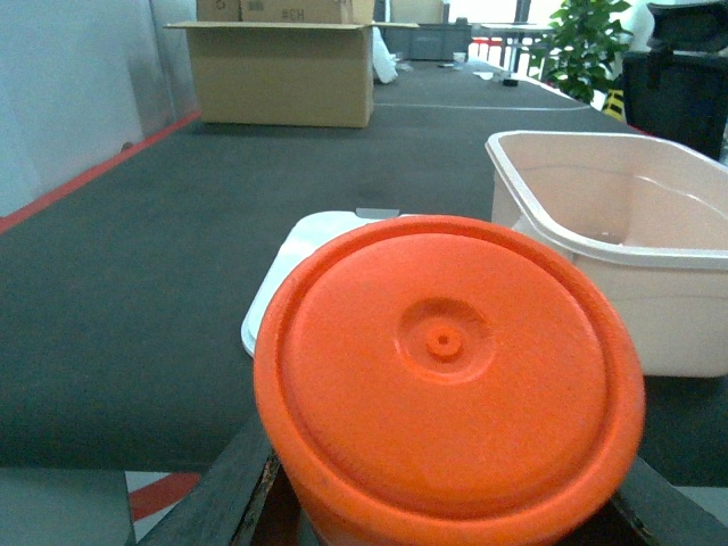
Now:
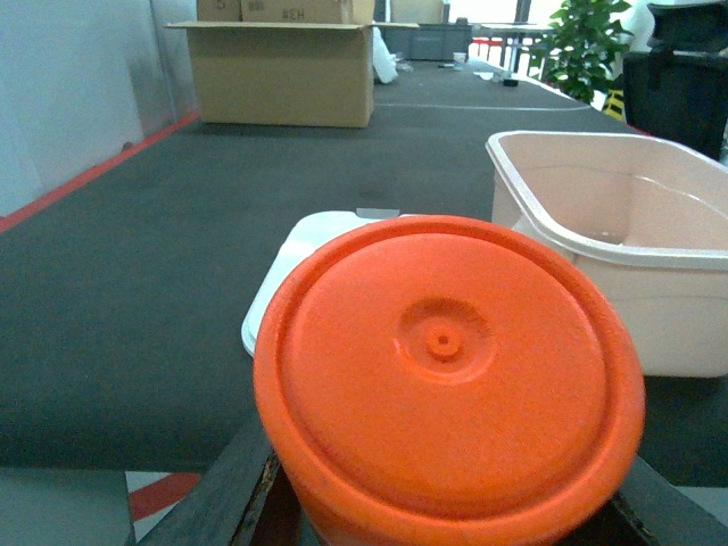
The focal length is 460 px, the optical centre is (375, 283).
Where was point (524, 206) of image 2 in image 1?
[524, 206]
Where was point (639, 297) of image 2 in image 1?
[639, 297]
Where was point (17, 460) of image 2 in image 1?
[16, 460]
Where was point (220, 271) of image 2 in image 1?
[219, 271]
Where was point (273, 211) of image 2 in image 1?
[273, 210]
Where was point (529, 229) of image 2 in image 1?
[528, 229]
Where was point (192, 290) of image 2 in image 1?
[192, 290]
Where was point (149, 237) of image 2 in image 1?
[148, 237]
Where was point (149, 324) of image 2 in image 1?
[148, 324]
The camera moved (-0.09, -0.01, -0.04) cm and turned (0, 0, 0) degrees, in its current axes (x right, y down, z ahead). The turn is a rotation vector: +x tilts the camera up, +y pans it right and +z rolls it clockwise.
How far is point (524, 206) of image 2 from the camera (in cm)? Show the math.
Match in image 1: (524, 206)
Lens distortion: small
Corrected for the turn = (524, 206) rotated by (0, 0, 0) degrees = (524, 206)
Disparity in x = 524 - 524 = 0 px, too small to triangulate
Depth ≈ 38.4 cm
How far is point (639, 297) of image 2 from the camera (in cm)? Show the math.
Match in image 1: (639, 297)
Lens distortion: small
Corrected for the turn = (639, 297) rotated by (0, 0, 0) degrees = (639, 297)
Disparity in x = 639 - 639 = 0 px, too small to triangulate
Depth ≈ 34.3 cm
